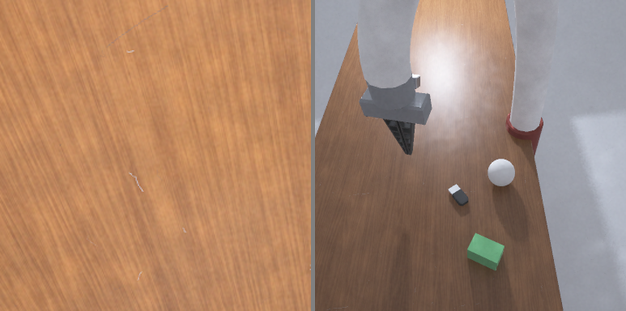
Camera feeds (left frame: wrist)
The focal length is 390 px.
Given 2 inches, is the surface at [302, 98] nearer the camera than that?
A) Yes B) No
B
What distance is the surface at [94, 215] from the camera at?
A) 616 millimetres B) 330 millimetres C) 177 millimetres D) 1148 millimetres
C
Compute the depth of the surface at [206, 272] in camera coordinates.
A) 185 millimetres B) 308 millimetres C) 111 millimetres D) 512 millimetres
A
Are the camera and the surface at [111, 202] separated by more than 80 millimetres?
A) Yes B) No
A
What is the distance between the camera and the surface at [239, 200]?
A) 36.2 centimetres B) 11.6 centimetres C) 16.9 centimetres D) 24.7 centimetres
C
